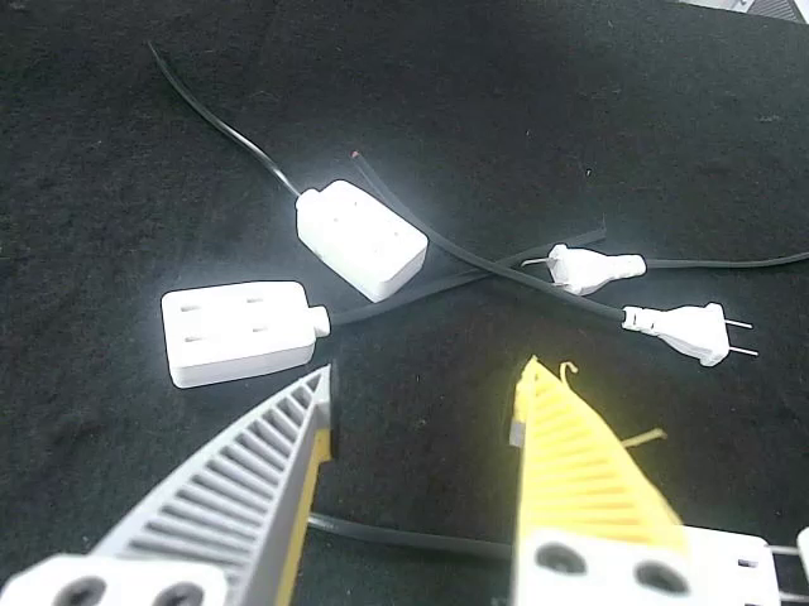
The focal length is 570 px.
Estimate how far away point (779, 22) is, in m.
0.372
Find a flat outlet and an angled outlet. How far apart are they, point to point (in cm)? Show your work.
Flat outlet: pixel (238, 331), depth ≈ 19.1 cm
Angled outlet: pixel (360, 239), depth ≈ 22.0 cm
Difference in the image plane ≈ 5.1 cm
Depth difference = 22.0 − 19.1 = 2.9 cm
Straight-line distance = √(difference in the image plane² + depth difference²) = √(5.1² + 2.9²) = 5.9 cm
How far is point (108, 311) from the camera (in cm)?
21.0
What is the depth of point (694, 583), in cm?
6.7
